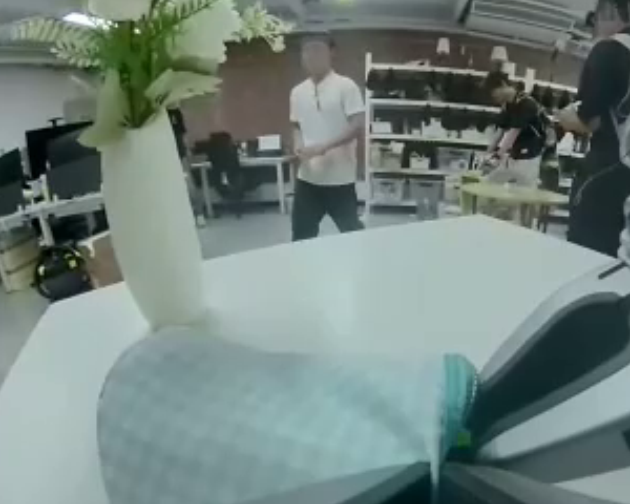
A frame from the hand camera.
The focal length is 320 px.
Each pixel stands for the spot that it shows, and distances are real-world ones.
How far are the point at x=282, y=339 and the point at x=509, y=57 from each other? 490 cm.
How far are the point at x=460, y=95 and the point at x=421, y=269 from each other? 415 cm.
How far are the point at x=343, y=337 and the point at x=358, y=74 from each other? 472 cm.
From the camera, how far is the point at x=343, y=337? 26 cm.
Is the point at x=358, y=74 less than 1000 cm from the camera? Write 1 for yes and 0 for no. 1
